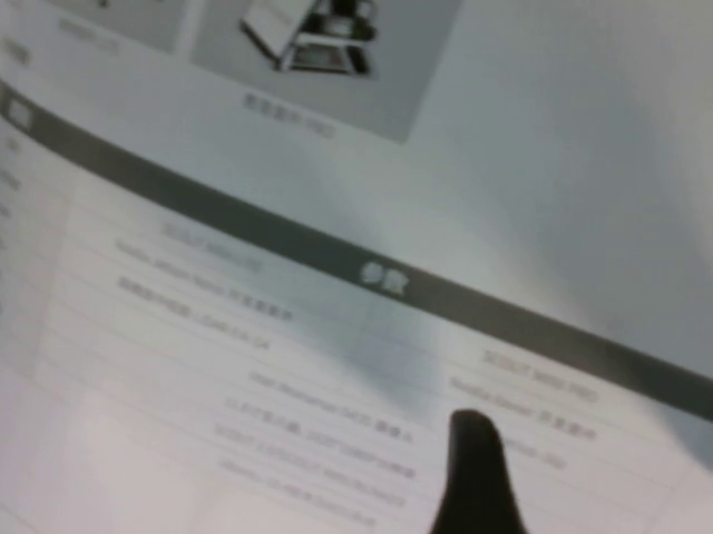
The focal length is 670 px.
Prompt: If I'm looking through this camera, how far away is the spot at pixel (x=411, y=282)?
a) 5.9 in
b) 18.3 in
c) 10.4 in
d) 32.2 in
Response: a)

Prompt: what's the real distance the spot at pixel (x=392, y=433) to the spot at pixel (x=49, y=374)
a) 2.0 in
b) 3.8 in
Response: b)

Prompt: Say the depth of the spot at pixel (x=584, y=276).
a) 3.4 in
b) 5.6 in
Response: b)

